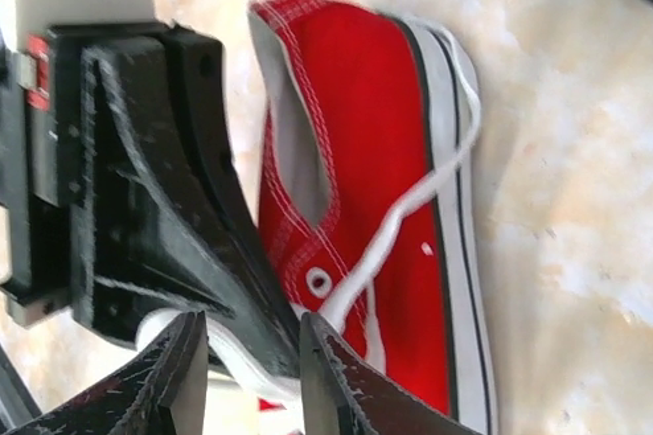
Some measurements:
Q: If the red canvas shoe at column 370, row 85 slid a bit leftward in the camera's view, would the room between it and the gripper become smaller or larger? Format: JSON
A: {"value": "smaller"}
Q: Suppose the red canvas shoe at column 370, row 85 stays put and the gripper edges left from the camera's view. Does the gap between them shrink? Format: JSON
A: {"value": "no"}
